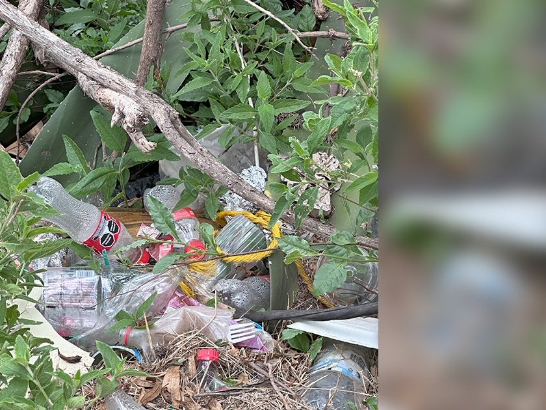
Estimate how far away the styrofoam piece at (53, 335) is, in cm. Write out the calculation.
Edges: (28, 295), (83, 371)
Actual size ≈ 13.8 cm
Size in the image = √((83 - 28)² + (371 - 295)²) = 94 px
Focal length ≈ 2010 px
Depth = focal length · actual size / size in the image = 2010 · 13.8 / 94 = 295.1 cm
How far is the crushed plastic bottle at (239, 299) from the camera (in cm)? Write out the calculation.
Edges: (214, 289), (270, 289)
Actual size ≈ 8.4 cm
Size in the image = 270 - 214 = 56 px
Depth = focal length · actual size / size in the image = 2010 · 8.4 / 56 = 301.5 cm
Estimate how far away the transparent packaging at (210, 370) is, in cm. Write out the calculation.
Edges: (201, 348), (215, 391)
Actual size ≈ 6.4 cm
Size in the image = √((215 - 201)² + (391 - 348)²) = 45 px
Depth = focal length · actual size / size in the image = 2010 · 6.4 / 45 = 285.9 cm
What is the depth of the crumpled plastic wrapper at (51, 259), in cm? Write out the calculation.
Edges: (45, 233), (45, 269)
Actual size ≈ 5.5 cm
Size in the image = 269 - 233 = 36 px
Depth = focal length · actual size / size in the image = 2010 · 5.5 / 36 = 307.1 cm
